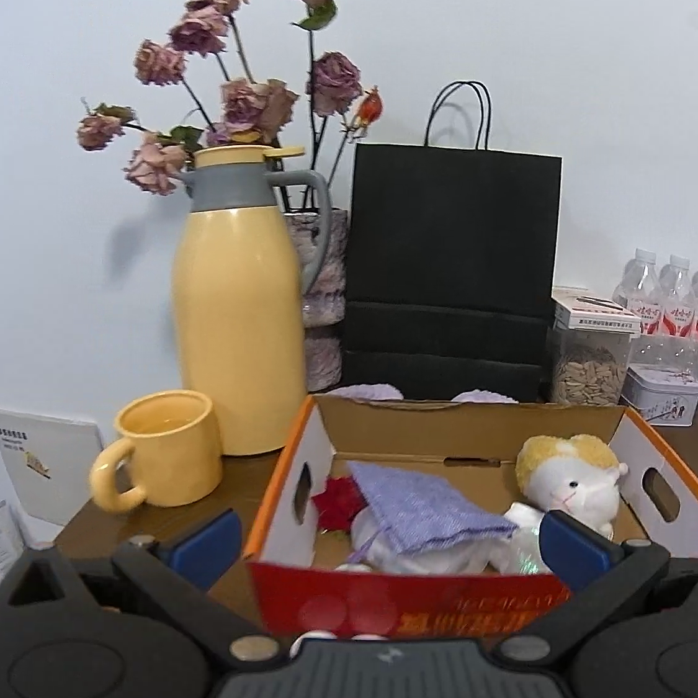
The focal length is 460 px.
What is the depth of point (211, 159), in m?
0.364
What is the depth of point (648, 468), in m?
0.376
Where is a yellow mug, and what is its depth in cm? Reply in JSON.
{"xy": [172, 448], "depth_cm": 35.7}
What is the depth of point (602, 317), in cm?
48.5
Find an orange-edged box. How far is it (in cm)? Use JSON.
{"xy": [471, 442], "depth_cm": 45.5}
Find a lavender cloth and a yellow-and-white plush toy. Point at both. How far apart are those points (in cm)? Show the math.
Lavender cloth: pixel (420, 512), depth ≈ 30.8 cm
Yellow-and-white plush toy: pixel (571, 476), depth ≈ 33.2 cm
Offset in the image plane ≈ 12.0 cm
Depth offset = 33.2 − 30.8 = 2.4 cm
Distance = √(offset in the image plane² + depth offset²) = √(12.0² + 2.4²) = 12.2 cm
